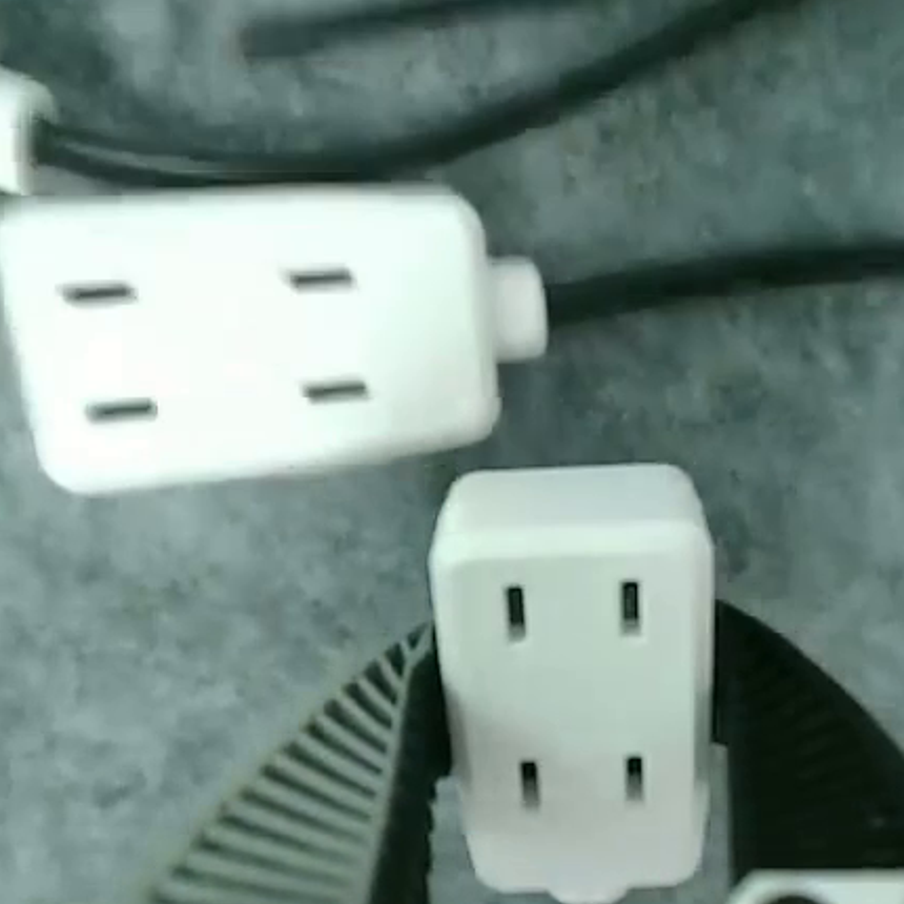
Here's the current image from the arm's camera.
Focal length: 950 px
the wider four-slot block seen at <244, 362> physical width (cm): 3
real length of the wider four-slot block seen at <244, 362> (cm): 6
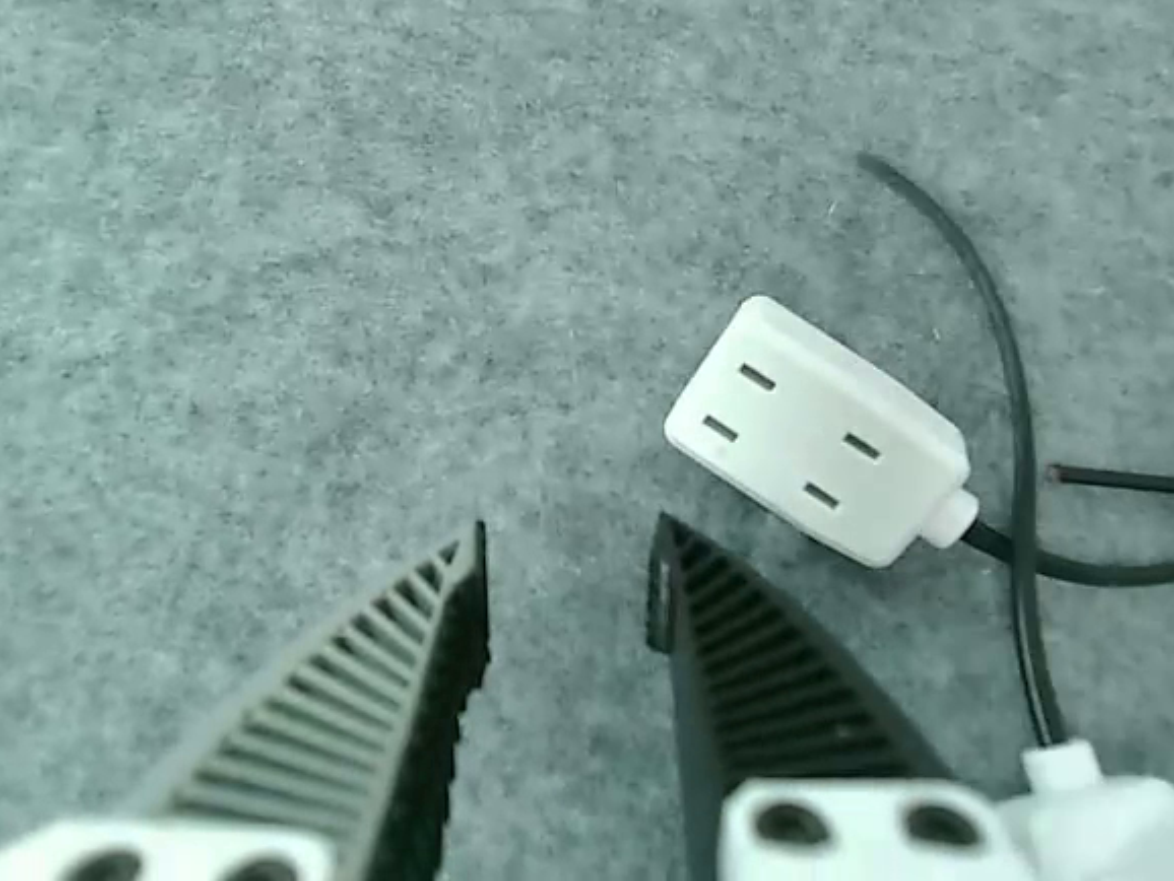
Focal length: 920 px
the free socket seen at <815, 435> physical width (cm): 3
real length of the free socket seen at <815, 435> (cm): 6
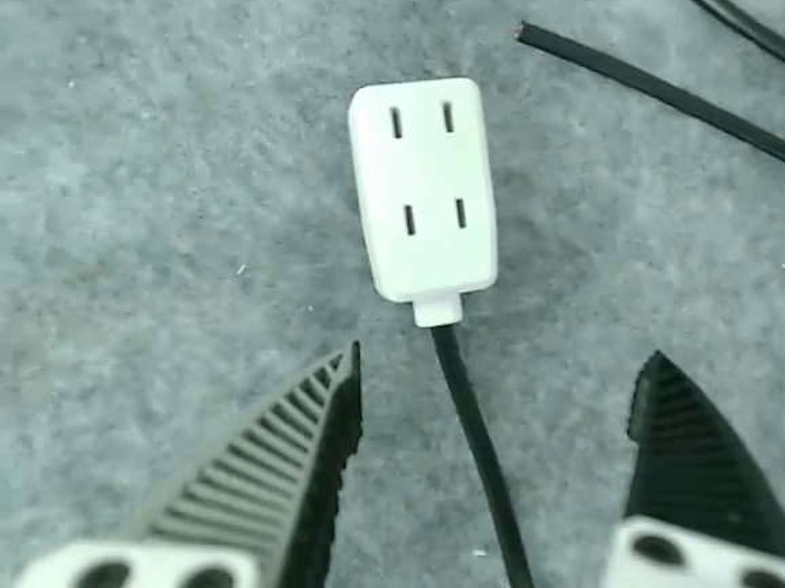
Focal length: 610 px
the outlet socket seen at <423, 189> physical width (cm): 3
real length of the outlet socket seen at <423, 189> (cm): 6
